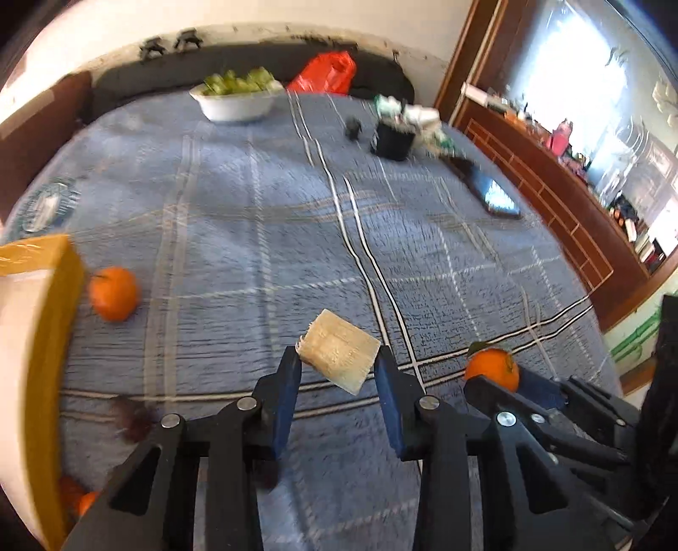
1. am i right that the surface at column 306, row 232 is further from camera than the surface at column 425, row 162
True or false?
False
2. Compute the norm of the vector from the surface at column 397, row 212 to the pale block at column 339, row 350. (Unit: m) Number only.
0.153
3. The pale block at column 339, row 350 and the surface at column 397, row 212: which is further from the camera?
surface at column 397, row 212
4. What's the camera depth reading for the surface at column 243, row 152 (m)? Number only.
0.239
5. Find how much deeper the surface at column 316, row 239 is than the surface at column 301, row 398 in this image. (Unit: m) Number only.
0.071
